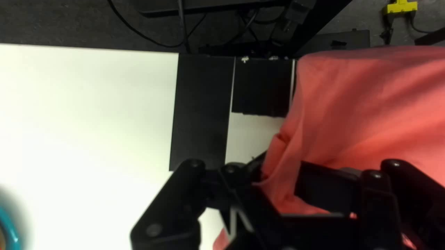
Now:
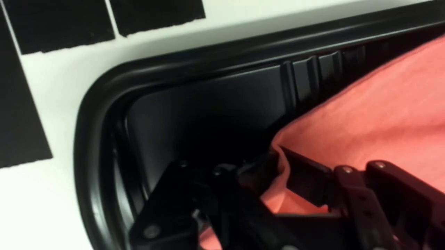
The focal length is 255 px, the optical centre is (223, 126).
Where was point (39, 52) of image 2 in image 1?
[241, 113]
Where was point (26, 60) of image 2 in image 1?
[232, 115]
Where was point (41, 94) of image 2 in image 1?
[232, 136]
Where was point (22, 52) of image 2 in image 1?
[232, 111]
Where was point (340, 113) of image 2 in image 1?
hidden
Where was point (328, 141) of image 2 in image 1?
hidden
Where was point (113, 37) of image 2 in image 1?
[286, 115]
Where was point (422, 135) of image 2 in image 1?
out of view
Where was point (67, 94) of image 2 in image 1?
[246, 141]
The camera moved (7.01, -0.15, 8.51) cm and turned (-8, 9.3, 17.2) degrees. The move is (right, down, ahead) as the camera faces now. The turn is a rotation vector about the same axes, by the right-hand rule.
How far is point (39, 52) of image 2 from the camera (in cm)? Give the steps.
Same point in image 1: (241, 113)
Lens distortion: small
With the camera's turn undone = (241, 113) rotated by (8, -9.3, -17.2) degrees = (190, 79)
Shift in x = 190 - 39 = 151 px
Pixels from centre = 190 - 223 = -33 px
Depth = (focal length * move right - pixels from centre * move ahead) / shift = (255 * 7.01 - (-33) * 8.51) / 151 = (1787.55 - (-280.83)) / 151 = 2068.38 / 151 = 13.7 cm
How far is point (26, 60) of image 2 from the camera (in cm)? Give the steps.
Same point in image 1: (232, 115)
Lens distortion: small
With the camera's turn undone = (232, 115) rotated by (8, -9.3, -17.2) degrees = (182, 83)
Shift in x = 182 - 26 = 156 px
Pixels from centre = 182 - 223 = -41 px
Depth = (focal length * move right - pixels from centre * move ahead) / shift = (255 * 7.01 - (-41) * 8.51) / 156 = (1787.55 - (-348.91)) / 156 = 2136.46 / 156 = 13.7 cm
